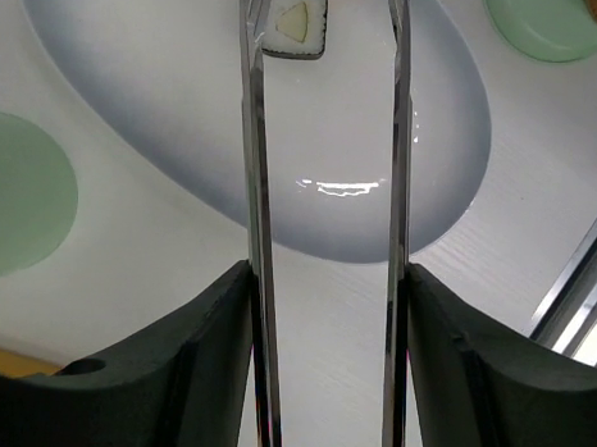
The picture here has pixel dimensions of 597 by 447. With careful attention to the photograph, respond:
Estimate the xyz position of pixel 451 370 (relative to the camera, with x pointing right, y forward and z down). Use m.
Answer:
(0.028, 0.090, 0.027)

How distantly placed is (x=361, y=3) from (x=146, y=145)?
16.5 cm

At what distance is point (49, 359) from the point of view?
35.5 centimetres

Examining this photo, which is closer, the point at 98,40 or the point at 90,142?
the point at 98,40

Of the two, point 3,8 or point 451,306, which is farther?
point 3,8

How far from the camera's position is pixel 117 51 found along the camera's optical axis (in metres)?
0.32

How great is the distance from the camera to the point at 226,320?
4.29 inches

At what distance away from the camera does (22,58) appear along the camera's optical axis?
32.9 cm

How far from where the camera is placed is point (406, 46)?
0.32 metres

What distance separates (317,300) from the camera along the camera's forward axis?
0.35 meters

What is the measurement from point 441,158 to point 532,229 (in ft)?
0.31

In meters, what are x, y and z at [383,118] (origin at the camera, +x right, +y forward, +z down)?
(0.058, 0.332, -0.071)

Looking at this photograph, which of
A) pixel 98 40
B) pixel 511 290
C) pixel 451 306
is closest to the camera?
pixel 451 306

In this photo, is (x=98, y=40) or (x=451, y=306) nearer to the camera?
(x=451, y=306)

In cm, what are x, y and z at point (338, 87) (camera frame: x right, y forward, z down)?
(2.7, 33.0, -9.1)

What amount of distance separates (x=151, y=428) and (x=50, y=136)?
0.32 meters

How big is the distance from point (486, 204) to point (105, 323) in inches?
10.98

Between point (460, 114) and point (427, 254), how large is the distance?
0.331 ft

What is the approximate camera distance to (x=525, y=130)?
1.129 feet

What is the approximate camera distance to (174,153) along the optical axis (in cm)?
32.1

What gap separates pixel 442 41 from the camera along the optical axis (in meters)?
0.31

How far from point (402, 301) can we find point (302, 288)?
0.697 ft

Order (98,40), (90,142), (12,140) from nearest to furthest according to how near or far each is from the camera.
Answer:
(12,140) → (98,40) → (90,142)
